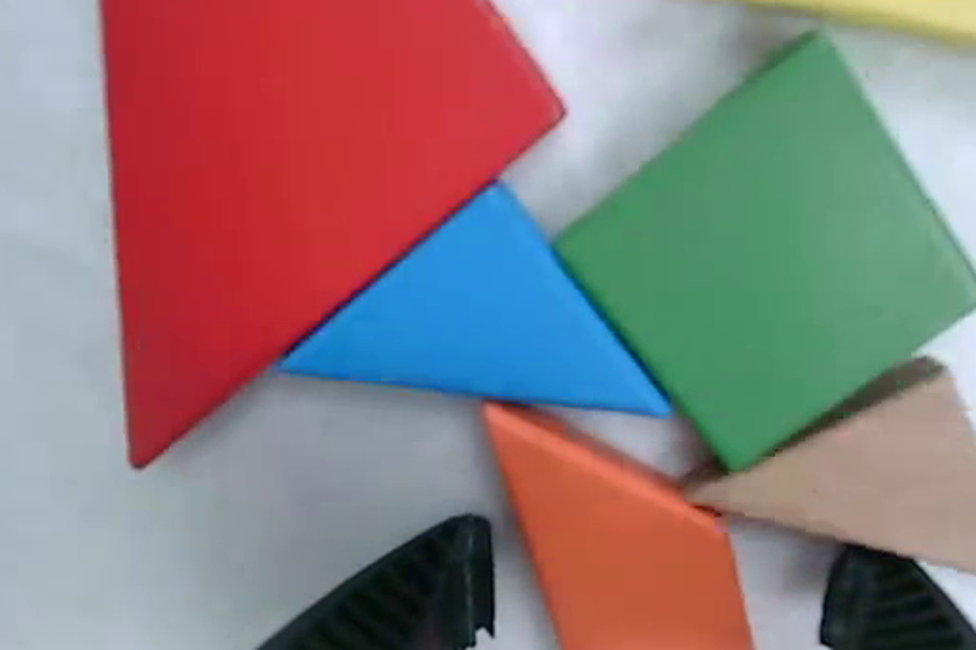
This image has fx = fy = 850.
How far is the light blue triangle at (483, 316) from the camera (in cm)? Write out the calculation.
Actual size ≈ 2.3 cm
Edges: (473, 394), (500, 184)
Size in the image = √((500 - 473)² + (394 - 184)²) = 212 px
Distance = focal length × actual size / size in the image = 850 × 2.3 / 212 = 9.2 cm
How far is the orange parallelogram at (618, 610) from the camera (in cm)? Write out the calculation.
Actual size ≈ 2.4 cm
Edges: (556, 632), (735, 571)
Size in the image = √((735 - 556)² + (632 - 571)²) = 189 px
Distance = focal length × actual size / size in the image = 850 × 2.4 / 189 = 10.8 cm
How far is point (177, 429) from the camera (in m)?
0.097
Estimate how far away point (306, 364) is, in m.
0.092
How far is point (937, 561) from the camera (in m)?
0.099
